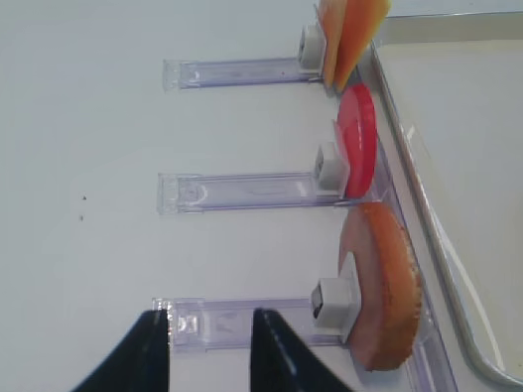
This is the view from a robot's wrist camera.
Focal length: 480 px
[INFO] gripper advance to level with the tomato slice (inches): 9
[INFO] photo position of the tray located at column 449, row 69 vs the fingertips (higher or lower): higher
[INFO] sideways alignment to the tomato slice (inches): right by 4
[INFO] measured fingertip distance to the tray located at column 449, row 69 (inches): 18
